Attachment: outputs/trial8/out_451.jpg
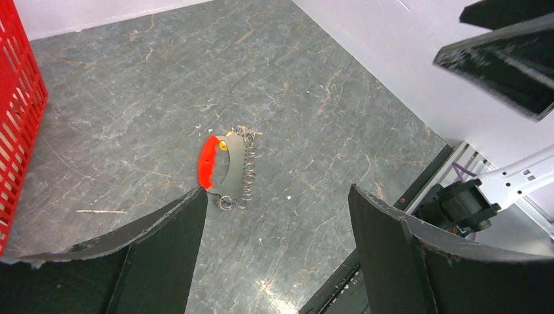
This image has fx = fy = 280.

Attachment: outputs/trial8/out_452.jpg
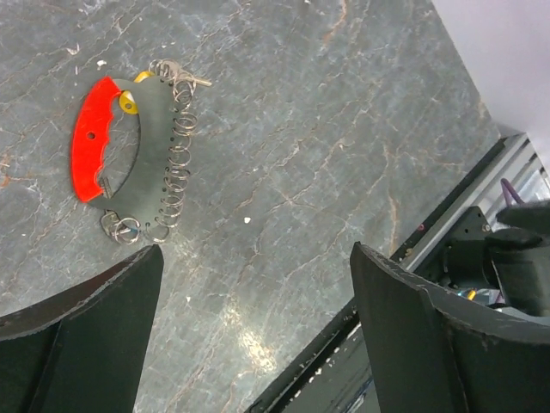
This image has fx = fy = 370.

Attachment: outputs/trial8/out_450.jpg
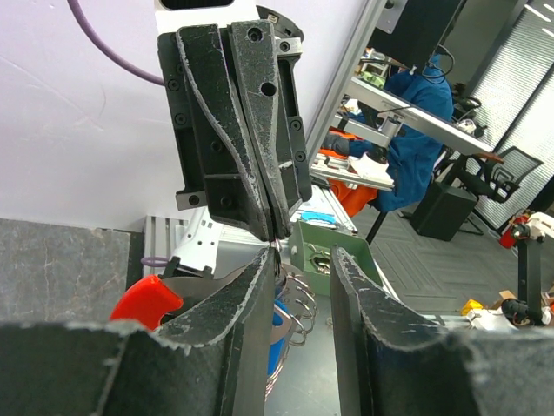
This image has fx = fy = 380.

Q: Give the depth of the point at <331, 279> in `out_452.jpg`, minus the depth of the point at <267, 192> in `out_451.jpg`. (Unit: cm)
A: -10.0 cm
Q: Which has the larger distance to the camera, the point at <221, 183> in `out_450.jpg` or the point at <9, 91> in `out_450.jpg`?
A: the point at <9, 91> in `out_450.jpg`
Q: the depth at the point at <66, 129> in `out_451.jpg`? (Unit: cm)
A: around 47.9 cm
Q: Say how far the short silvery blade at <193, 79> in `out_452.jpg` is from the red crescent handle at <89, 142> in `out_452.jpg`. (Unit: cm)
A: around 12.2 cm
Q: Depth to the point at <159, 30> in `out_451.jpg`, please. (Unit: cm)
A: around 65.5 cm
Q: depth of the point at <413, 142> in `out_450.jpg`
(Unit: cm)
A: around 145.7 cm
